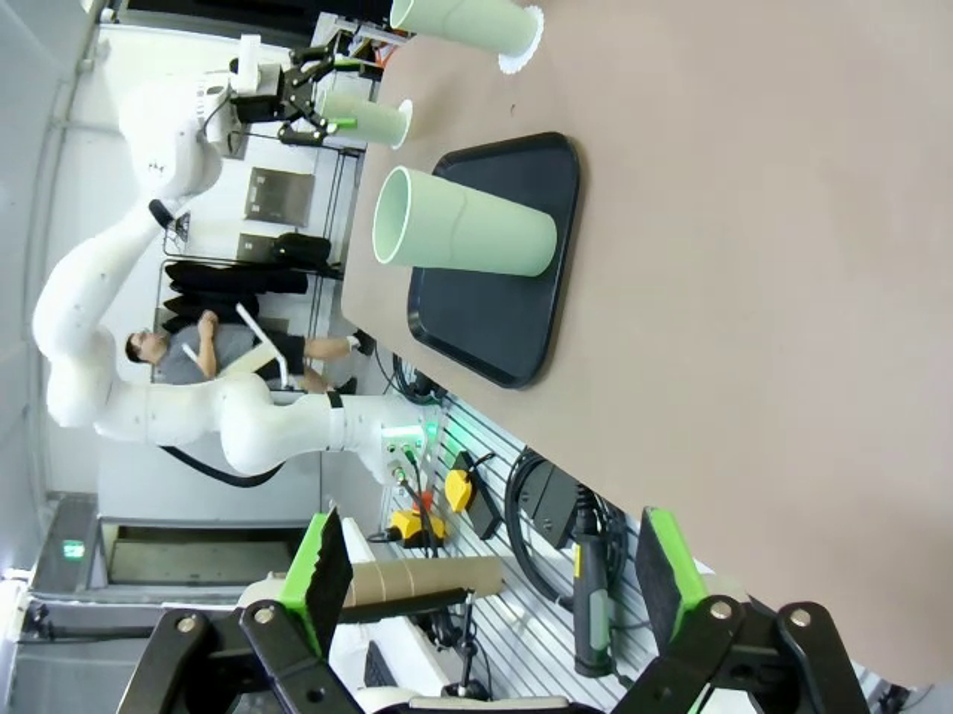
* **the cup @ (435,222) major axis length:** 17 cm
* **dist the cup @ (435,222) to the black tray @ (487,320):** 20 cm
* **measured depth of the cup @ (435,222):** 43 cm
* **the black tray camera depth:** 61 cm
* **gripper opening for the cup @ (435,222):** 7 cm
